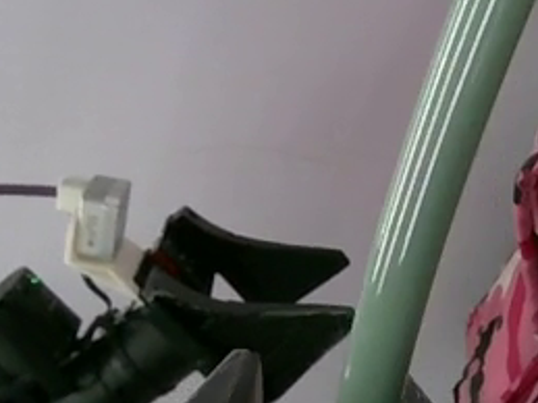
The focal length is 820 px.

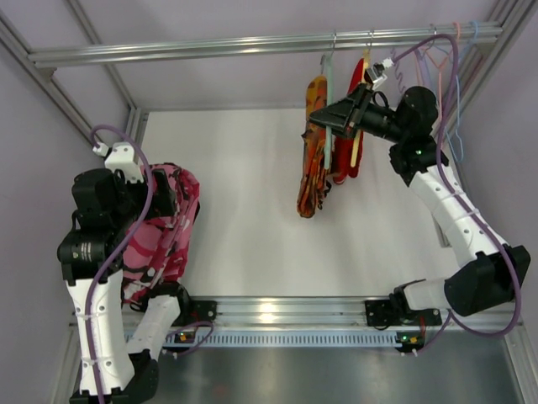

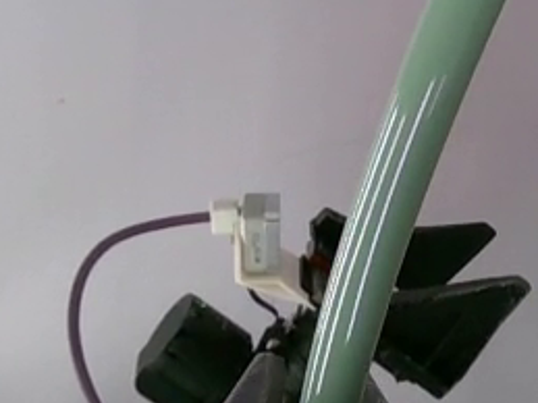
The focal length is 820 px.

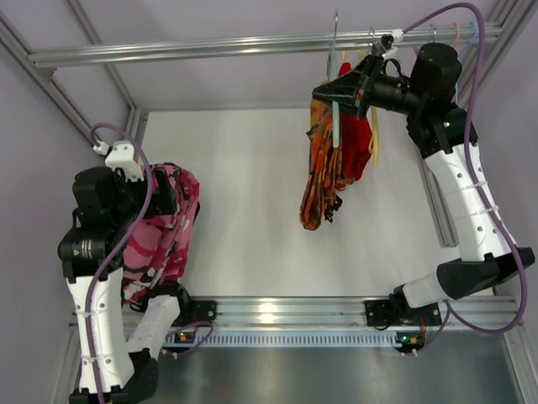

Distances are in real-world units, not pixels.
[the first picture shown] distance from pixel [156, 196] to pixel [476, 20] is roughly 74.6cm
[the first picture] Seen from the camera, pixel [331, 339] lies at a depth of 47.5cm.
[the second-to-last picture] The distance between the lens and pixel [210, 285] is 85.6cm.
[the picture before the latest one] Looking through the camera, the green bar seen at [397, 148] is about 8.8cm away.
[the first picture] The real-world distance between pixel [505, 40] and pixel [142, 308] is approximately 41.9cm.
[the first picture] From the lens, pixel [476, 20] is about 8.3cm away.
